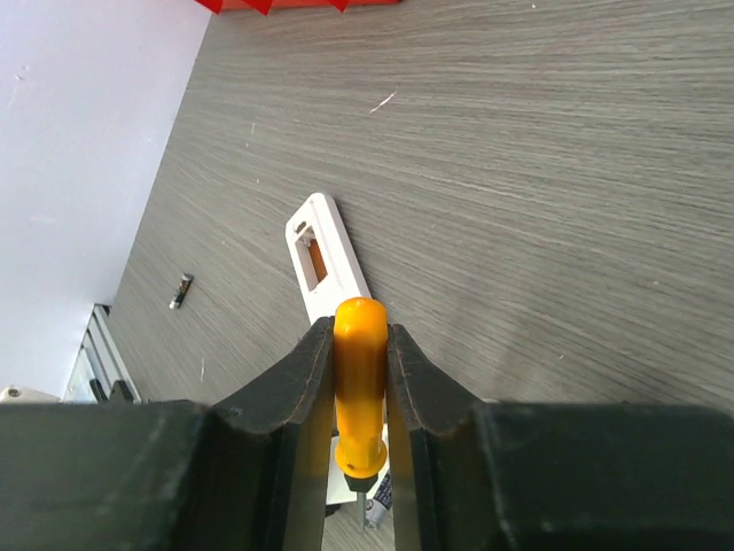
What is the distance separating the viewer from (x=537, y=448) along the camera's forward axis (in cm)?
3.1

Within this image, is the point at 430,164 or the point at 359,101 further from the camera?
the point at 359,101

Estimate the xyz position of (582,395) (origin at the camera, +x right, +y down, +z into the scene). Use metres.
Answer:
(0.091, 0.051, 0.190)

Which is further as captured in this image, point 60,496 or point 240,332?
point 240,332

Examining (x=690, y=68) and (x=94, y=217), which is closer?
(x=690, y=68)

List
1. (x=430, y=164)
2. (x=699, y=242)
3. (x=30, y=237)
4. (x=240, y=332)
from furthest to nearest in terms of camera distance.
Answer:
(x=30, y=237), (x=240, y=332), (x=430, y=164), (x=699, y=242)

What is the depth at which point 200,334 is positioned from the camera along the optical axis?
0.447m

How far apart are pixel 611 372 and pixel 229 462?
184 millimetres

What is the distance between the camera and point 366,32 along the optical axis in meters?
0.349

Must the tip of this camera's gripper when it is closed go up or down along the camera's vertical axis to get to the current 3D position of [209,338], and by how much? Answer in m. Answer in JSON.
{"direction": "down", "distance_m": 0.043}

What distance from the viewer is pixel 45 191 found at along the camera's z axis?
61.9cm

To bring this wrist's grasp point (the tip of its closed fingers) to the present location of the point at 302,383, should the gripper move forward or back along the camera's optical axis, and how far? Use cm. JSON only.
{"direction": "back", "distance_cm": 6.1}

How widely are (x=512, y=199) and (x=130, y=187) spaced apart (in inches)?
25.00

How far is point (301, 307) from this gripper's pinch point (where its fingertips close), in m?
0.196

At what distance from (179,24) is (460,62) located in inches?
21.41

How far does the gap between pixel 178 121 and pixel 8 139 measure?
0.210 metres

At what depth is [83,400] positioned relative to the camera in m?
0.668

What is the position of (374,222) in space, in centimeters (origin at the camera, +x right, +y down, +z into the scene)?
(0.4, -3.5, 30.1)

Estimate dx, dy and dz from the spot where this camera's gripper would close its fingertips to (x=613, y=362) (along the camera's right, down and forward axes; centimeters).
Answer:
(10.4, 1.8, 3.5)

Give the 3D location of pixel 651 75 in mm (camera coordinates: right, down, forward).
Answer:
(125, -88, 196)

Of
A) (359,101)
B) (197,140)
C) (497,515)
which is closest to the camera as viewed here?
(497,515)

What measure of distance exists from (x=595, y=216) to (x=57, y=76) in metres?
0.677

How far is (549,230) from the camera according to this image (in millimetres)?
215

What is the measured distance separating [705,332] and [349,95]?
28.2 centimetres

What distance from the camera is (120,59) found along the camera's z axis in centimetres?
61.5

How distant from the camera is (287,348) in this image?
34.2 centimetres

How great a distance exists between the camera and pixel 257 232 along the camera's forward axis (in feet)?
1.332
